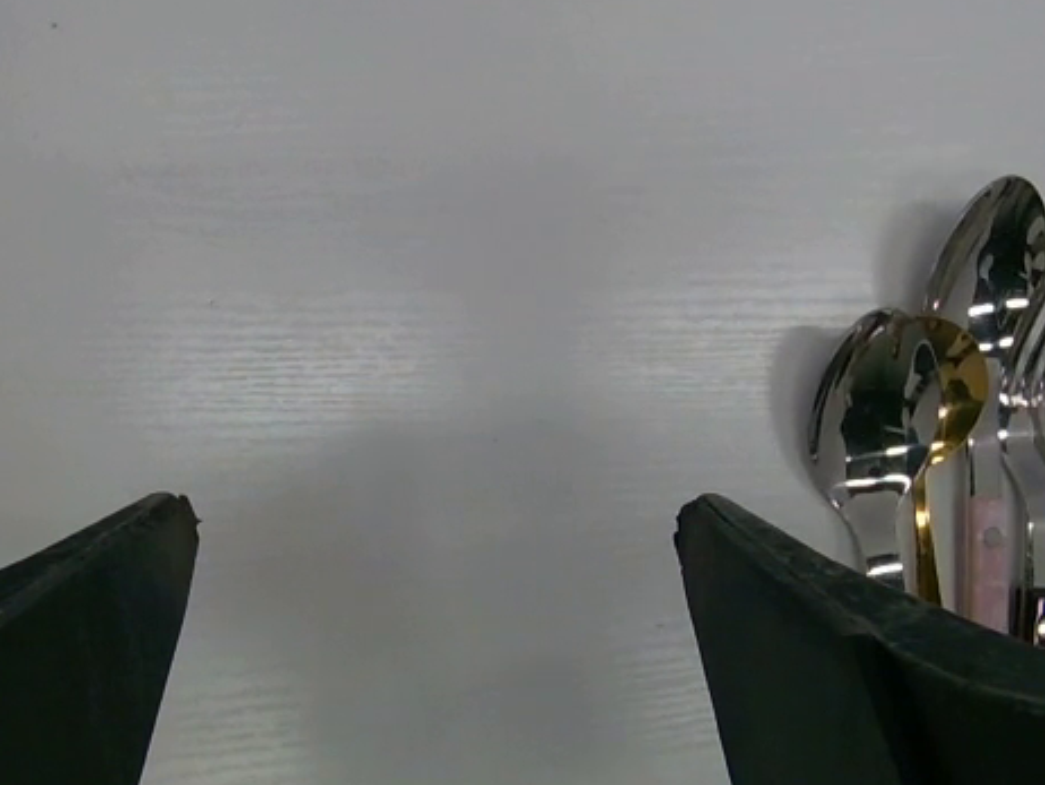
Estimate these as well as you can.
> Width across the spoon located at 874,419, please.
1.5 inches
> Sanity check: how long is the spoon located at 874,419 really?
2.7 inches
